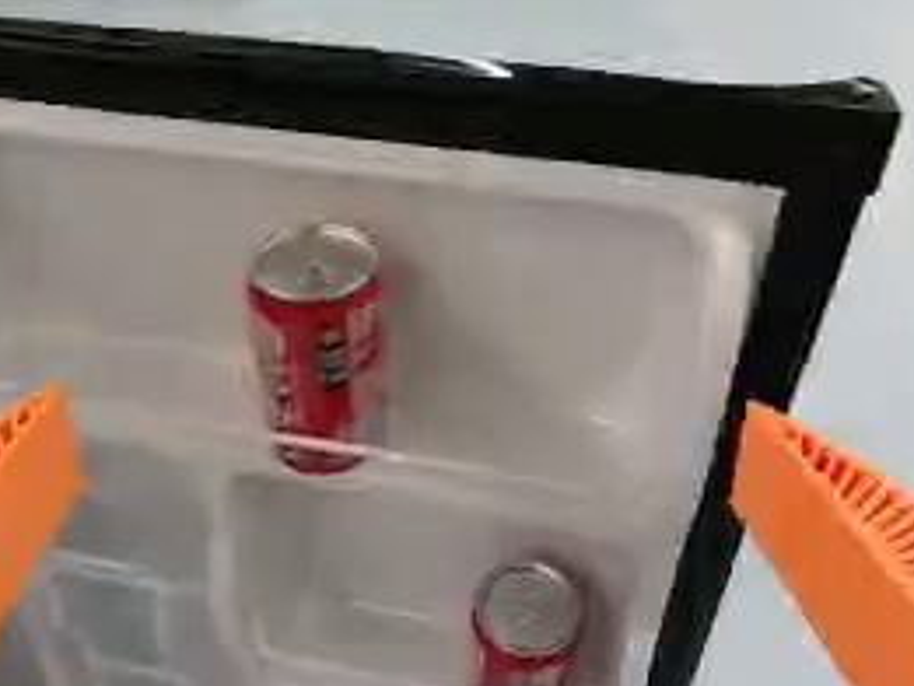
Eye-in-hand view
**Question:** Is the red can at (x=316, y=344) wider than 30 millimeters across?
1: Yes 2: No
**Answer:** 1

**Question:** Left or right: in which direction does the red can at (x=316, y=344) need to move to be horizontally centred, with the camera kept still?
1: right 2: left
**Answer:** 1

